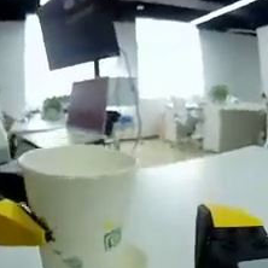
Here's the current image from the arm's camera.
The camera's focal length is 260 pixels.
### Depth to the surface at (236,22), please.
Somewhere near 598.0cm.

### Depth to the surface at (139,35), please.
Somewhere near 539.5cm.

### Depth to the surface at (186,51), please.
Somewhere near 586.6cm.

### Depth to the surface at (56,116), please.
Somewhere near 299.8cm.

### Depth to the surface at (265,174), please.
Somewhere near 80.2cm.

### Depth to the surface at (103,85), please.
Somewhere near 100.5cm.

